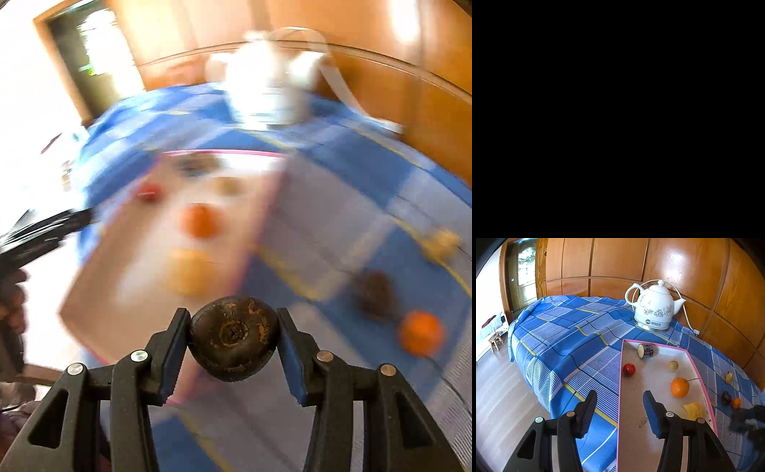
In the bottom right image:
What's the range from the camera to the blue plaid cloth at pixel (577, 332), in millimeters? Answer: 314 mm
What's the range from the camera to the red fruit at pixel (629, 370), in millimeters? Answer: 213 mm
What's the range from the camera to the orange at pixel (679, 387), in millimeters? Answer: 185 mm
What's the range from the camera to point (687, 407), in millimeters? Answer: 160 mm
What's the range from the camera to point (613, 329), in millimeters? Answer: 343 mm
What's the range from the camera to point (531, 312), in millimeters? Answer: 461 mm
